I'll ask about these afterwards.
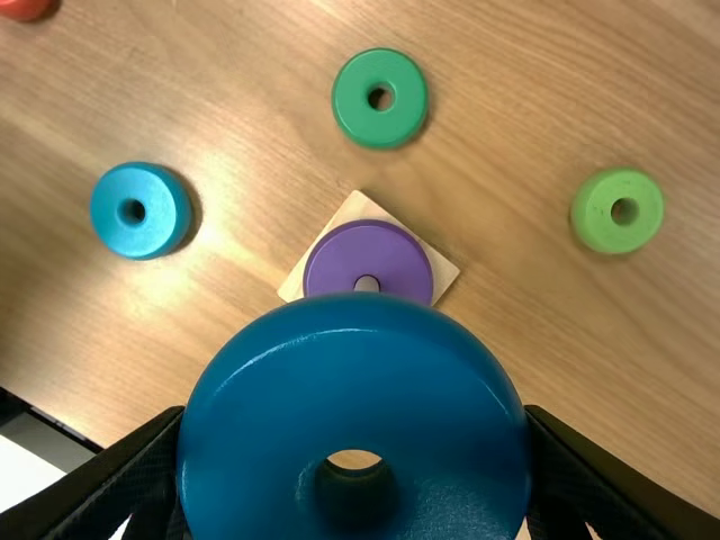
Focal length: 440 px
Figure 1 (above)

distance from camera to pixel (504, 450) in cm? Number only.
7.8
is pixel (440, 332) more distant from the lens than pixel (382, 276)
no
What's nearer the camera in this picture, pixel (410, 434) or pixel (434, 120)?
pixel (410, 434)
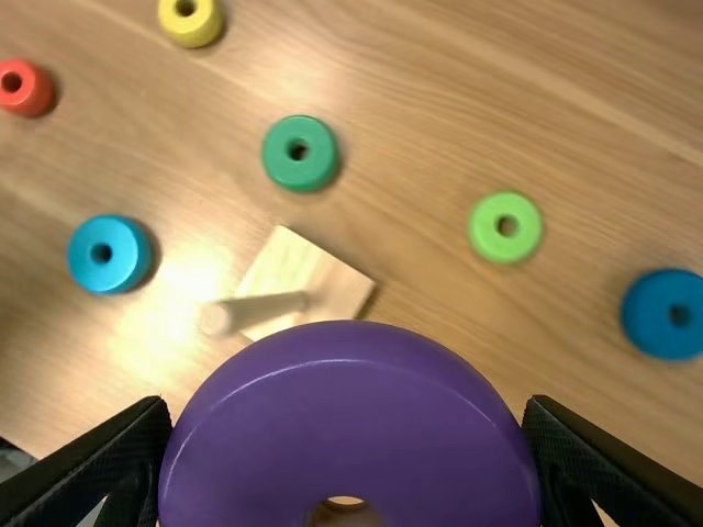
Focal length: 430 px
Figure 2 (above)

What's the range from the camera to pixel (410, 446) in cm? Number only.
7.5
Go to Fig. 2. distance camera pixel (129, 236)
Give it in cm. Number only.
32.2
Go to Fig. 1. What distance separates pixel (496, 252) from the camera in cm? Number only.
29.0
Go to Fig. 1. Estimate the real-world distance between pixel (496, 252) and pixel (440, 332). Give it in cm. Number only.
22.8
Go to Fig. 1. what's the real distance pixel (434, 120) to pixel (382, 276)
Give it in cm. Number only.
10.8
